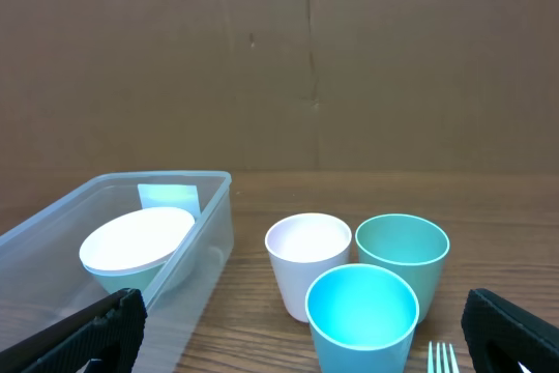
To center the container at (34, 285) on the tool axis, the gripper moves 26.3 centimetres left and 15.6 centimetres down.
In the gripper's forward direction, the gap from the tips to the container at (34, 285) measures 18.5 centimetres.
